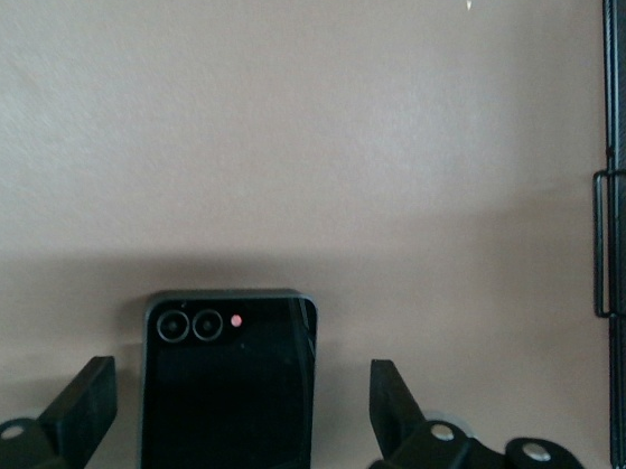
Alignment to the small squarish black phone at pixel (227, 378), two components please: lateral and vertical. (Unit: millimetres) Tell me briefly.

Correction is 6 millimeters to the left and 3 millimeters down.

